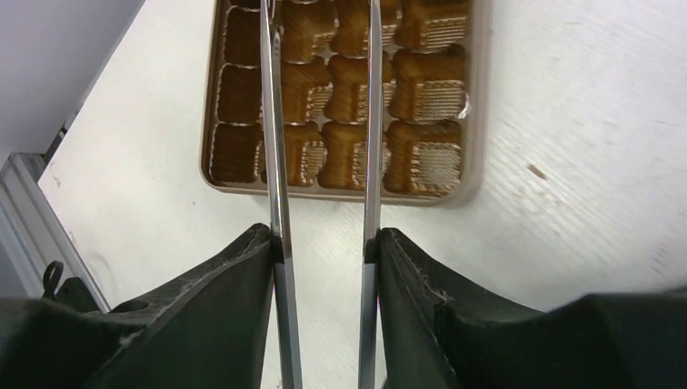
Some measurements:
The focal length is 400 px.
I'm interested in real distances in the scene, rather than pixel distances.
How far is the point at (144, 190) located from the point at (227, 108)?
roughly 15.2cm
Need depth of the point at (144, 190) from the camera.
roughly 37.6cm
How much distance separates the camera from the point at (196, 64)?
roughly 36.1cm
